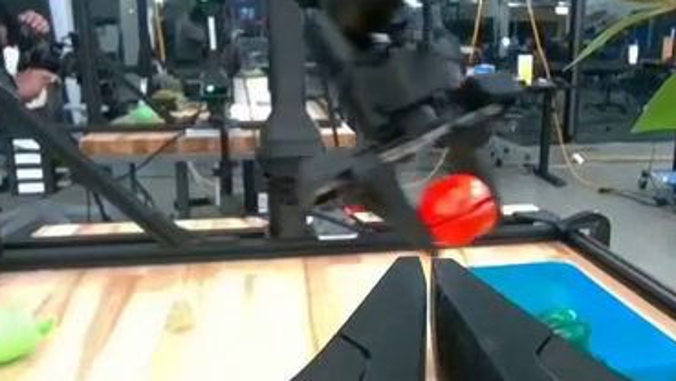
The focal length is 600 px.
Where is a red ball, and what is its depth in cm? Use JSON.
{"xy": [457, 202], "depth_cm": 41.2}
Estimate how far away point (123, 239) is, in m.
0.761
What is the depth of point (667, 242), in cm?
339.1
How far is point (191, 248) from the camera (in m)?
0.736
